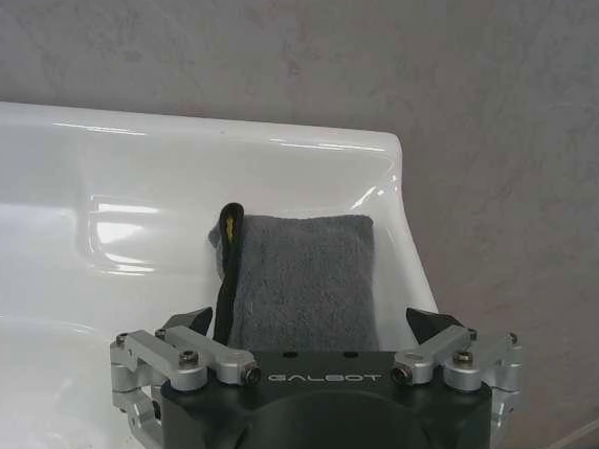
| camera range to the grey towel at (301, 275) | 22.2 cm |
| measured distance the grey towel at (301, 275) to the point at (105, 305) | 12.5 cm |
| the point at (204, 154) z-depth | 27.3 cm |
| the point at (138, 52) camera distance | 25.3 cm |
